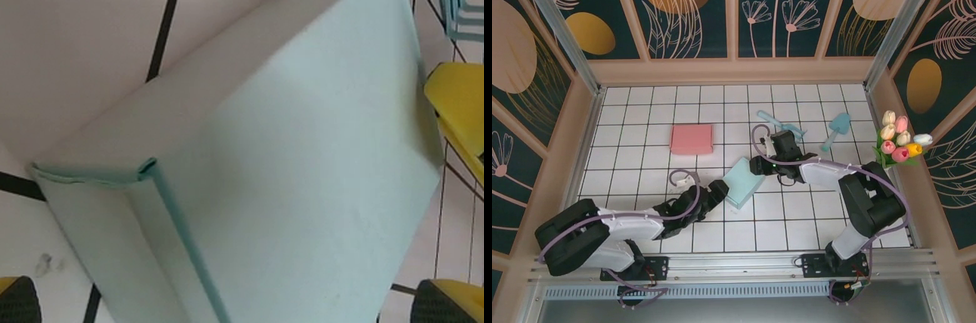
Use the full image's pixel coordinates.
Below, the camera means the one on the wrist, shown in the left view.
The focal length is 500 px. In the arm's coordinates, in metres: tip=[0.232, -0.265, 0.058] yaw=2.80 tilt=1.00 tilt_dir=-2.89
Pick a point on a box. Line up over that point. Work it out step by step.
Box: at (295, 182)
Going straight down, the gripper lands at: (176, 288)
Offset right in the picture ≈ 0.041 m
Offset up in the picture ≈ 0.020 m
Picture right, in the arm's axes = (cos(yaw), sin(yaw)) = (cos(2.80), sin(2.80)) = (-0.942, 0.335)
Picture up, in the arm's axes = (-sin(yaw), cos(yaw)) = (-0.335, -0.942)
Move = offset right * picture right + offset up * picture up = 0.041 * (-0.942, 0.335) + 0.020 * (-0.335, -0.942) = (-0.045, -0.005) m
Target = tip + move = (0.232, -0.265) + (-0.045, -0.005) = (0.187, -0.270) m
Distance to move = sqrt((-0.045)^2 + (-0.005)^2) = 0.045 m
Lined up to begin with (within 0.02 m)? 0.045 >= 0.02, so no
